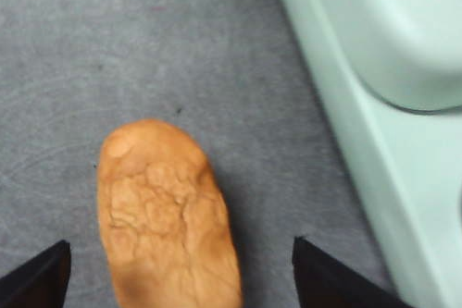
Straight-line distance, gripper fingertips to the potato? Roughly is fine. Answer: about 0.03 meters
